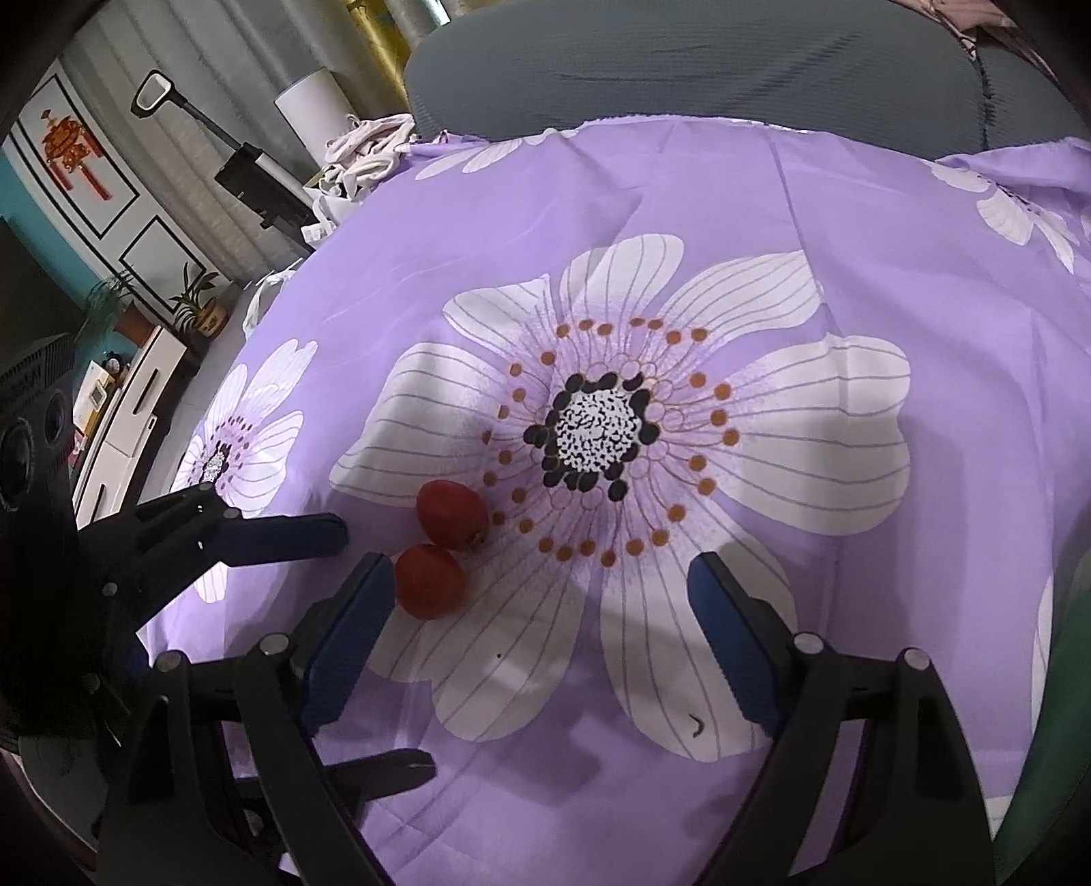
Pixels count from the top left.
(1) Planning a pinch grasp on the small red fruit seen at column 452, row 515: how wide is it?
Solution: roughly 2.8cm
(2) Quick check: how far is the small red fruit seen at column 452, row 515 from the purple floral cloth seen at column 812, row 358?
Solution: roughly 14.5cm
